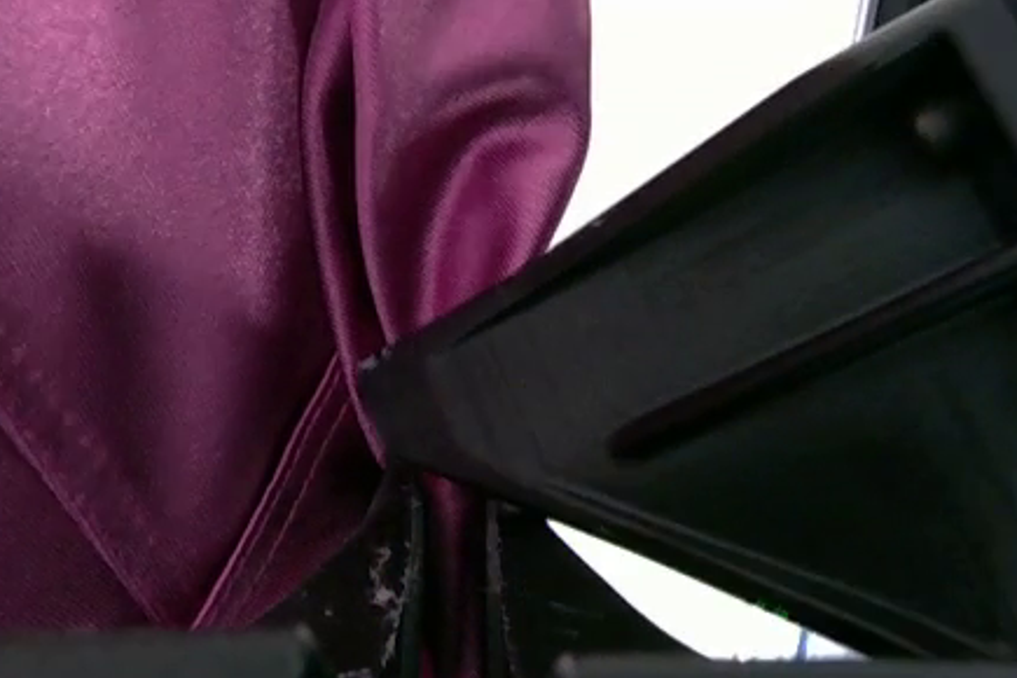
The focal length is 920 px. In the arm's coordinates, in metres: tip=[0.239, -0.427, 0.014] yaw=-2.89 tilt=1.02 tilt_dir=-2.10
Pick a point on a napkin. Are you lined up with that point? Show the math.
Napkin: pixel (54, 141)
Where the gripper would land if lowered vertically: (436, 464)
Offset right in the image ≈ -0.058 m
Offset up in the image ≈ 0.052 m
Image right, in the arm's axes = (cos(yaw), sin(yaw)) = (cos(-2.89), sin(-2.89)) = (-0.969, -0.249)
Image up, in the arm's axes = (-sin(yaw), cos(yaw)) = (0.249, -0.969)
Move = offset right × image right + offset up × image up = -0.058 × (-0.969, -0.249) + 0.052 × (0.249, -0.969) = (0.069, -0.036) m
New position = tip + move = (0.239, -0.427) + (0.069, -0.036) = (0.308, -0.463) m
Length of the move = √(0.069² + (-0.036)²) = 0.078 m
Lined up (within 0.02 m)? 0.078 ≥ 0.02, so no
